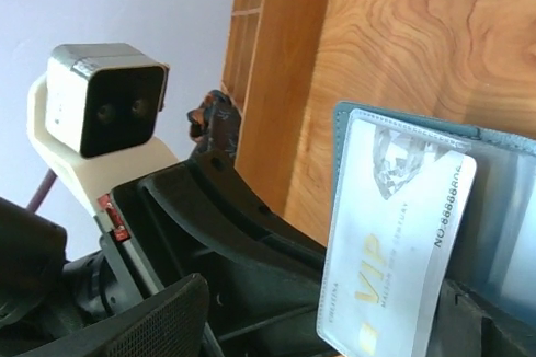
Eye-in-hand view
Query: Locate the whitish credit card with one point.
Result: <396, 255>
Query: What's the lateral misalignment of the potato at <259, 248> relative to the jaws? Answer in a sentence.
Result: I don't see any potato in this image.
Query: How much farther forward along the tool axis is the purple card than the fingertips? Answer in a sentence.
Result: No purple card in view, so I can't say.
